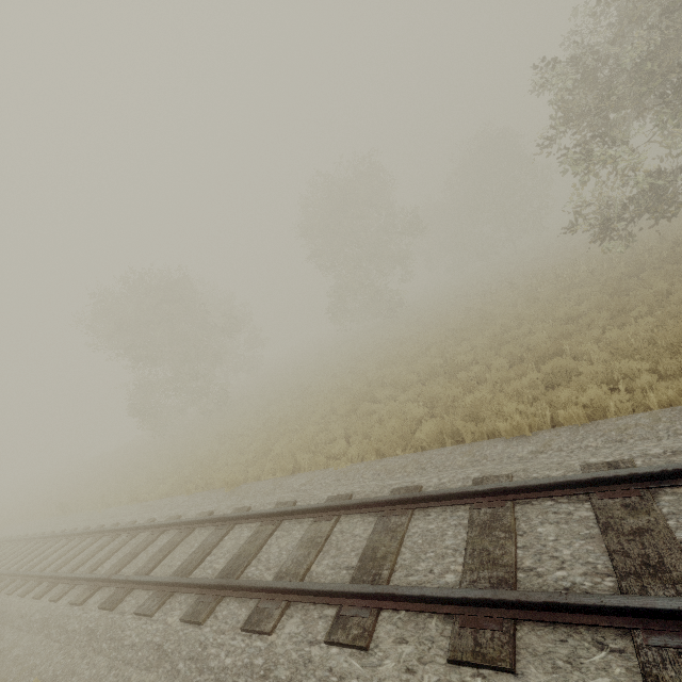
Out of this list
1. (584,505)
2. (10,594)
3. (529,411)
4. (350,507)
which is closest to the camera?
(584,505)

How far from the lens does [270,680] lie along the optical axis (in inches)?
144

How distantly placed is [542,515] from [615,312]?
871cm

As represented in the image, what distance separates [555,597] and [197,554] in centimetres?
626

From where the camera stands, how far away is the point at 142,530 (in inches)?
360

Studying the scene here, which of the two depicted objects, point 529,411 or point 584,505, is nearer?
point 584,505

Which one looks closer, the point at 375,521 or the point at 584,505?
the point at 584,505

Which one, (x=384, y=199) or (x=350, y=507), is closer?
(x=350, y=507)

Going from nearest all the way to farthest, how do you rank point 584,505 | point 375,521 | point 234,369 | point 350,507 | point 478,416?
point 584,505, point 375,521, point 350,507, point 478,416, point 234,369

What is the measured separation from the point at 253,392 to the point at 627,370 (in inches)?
1017

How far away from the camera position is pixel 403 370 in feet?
46.4

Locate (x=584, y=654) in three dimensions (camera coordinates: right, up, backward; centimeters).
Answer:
(188, -242, -263)

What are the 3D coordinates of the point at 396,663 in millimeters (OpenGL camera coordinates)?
(522, -3006, -3180)

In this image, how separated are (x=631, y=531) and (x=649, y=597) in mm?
867

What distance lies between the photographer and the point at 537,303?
1505 centimetres

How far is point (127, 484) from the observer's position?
17281 mm

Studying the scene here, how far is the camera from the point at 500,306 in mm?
16469

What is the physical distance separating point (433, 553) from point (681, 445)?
128 inches

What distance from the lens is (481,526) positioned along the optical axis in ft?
13.7

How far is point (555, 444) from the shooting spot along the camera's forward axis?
17.4ft

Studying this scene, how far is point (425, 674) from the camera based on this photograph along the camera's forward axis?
2992 millimetres

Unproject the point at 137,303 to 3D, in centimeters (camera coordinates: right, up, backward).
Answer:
(-1483, 276, -2491)

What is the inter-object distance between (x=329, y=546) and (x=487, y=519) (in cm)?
239
